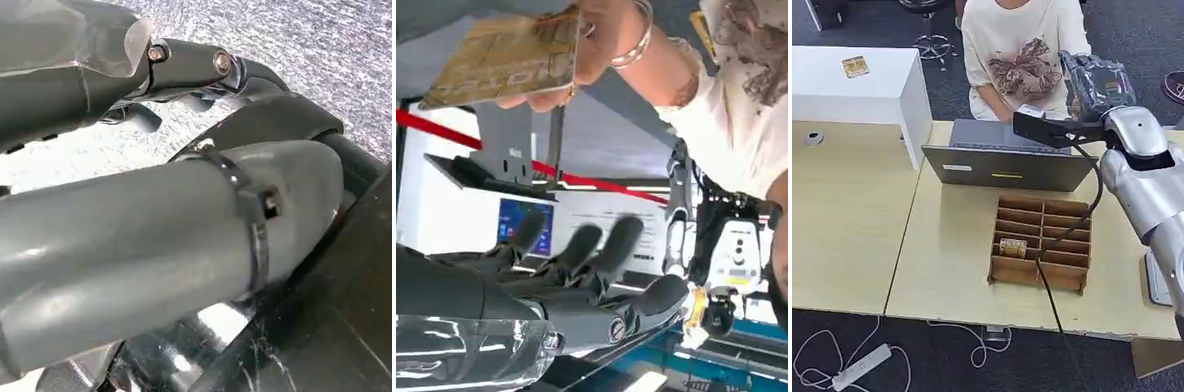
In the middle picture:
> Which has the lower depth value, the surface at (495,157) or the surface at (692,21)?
surface at (495,157)
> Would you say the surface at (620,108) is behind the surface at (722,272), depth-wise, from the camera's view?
yes
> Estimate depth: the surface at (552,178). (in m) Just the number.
1.92
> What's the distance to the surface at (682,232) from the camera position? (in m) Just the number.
1.86
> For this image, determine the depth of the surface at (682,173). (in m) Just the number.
1.92
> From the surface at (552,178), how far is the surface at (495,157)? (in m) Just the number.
0.57
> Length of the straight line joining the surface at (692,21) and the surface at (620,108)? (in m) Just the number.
1.48
